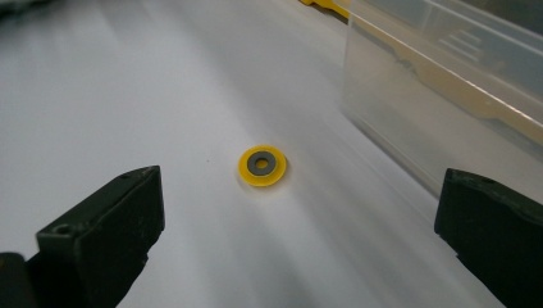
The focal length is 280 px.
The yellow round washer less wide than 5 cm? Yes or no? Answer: yes
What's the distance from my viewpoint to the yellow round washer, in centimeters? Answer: 17.1 cm
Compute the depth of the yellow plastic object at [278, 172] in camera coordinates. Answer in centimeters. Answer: 16.6 cm
